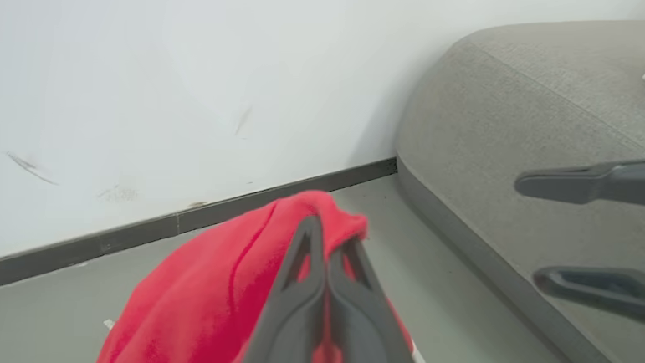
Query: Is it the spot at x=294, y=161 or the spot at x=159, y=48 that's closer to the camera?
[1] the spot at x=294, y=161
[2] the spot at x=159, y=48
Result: [2] the spot at x=159, y=48
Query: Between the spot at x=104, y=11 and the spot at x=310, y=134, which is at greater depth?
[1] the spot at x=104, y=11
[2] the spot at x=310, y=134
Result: [2] the spot at x=310, y=134
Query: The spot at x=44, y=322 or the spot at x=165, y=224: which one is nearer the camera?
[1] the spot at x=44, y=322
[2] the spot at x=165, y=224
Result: [1] the spot at x=44, y=322
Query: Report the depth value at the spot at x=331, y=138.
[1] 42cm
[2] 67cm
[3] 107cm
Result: [2] 67cm
